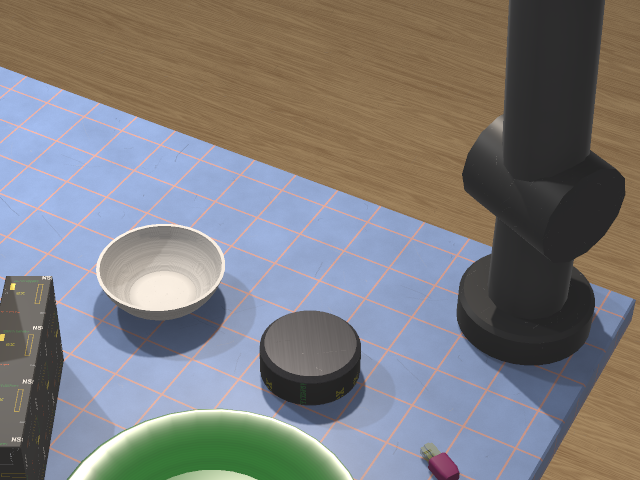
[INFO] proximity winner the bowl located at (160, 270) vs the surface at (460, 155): the bowl located at (160, 270)
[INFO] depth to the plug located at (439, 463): 1.20 m
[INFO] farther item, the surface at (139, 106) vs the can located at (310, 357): the surface at (139, 106)
